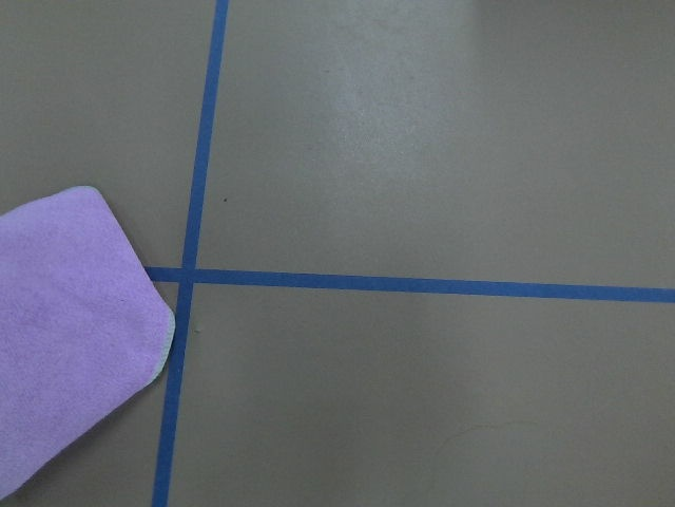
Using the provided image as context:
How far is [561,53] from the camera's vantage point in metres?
0.390

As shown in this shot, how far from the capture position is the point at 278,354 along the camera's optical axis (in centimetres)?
33.2

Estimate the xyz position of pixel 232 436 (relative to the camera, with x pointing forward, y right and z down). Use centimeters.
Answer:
(32.0, -7.0, 12.1)

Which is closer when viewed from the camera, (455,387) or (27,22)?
(455,387)

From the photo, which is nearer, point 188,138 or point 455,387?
point 455,387

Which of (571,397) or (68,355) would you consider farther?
(571,397)

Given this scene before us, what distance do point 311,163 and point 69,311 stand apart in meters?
0.189

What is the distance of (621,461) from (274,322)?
24.8 centimetres

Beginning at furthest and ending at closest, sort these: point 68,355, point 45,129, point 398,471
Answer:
point 45,129 → point 398,471 → point 68,355

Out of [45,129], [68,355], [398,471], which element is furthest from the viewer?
[45,129]

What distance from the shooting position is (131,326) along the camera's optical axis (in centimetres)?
31.1

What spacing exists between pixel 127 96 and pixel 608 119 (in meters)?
0.372

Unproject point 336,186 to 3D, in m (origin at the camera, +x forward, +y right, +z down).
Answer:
(0.361, -0.001, -0.048)

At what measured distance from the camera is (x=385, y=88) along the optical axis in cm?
38.0

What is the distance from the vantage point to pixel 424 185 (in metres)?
0.362

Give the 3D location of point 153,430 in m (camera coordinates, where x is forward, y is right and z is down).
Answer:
(0.319, -0.121, 0.117)

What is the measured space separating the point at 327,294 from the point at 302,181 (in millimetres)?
86

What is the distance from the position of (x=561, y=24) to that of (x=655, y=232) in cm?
18.3

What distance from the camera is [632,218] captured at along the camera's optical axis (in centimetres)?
35.9

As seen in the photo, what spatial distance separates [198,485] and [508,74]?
373 millimetres

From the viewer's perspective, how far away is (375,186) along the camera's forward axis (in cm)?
36.2

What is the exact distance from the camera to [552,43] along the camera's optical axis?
39.2 centimetres

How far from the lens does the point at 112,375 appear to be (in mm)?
301
